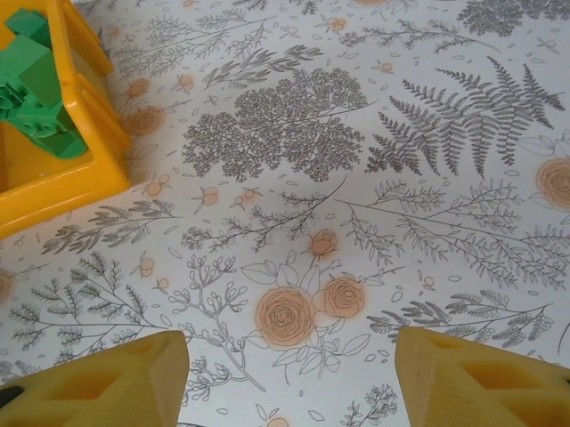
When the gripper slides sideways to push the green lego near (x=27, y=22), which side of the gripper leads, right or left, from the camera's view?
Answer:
Left.
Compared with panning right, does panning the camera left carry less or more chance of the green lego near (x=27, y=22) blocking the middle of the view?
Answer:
More.
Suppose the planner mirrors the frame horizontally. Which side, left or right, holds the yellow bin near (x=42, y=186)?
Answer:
Right.
